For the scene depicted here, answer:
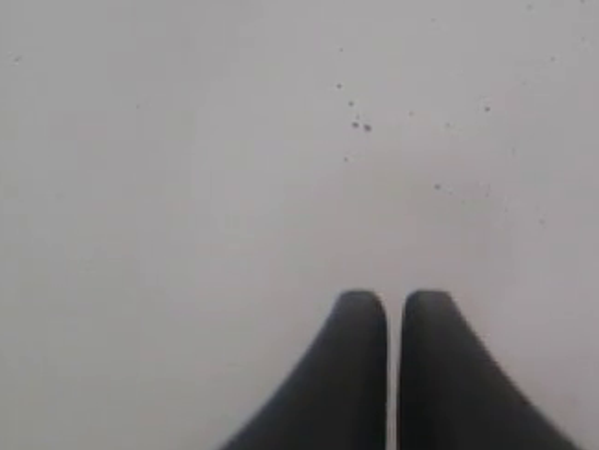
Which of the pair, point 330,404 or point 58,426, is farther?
point 58,426

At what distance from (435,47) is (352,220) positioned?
14.3cm

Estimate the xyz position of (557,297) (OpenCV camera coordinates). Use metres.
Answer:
(0.202, 0.058, 0.699)

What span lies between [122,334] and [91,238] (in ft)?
0.25

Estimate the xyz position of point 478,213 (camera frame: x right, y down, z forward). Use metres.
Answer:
(0.136, -0.009, 0.681)

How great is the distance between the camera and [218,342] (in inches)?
27.34

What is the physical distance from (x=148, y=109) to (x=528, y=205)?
290 millimetres

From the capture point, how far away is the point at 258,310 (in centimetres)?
68.9

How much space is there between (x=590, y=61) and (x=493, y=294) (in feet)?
0.63

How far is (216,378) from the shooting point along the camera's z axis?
2.297ft

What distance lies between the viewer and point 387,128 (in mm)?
664

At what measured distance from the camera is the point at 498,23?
64.4 centimetres

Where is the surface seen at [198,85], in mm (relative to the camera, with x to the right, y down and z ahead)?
(-72, -100, 654)

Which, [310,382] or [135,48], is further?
[135,48]

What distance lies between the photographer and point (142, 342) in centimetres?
69.5

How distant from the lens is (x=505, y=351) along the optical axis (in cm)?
70.9

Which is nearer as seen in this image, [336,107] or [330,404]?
[330,404]

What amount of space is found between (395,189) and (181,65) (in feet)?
0.59

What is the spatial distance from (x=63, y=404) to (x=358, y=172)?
0.902 ft

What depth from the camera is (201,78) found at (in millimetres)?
653

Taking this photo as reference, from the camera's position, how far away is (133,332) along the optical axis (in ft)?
2.27
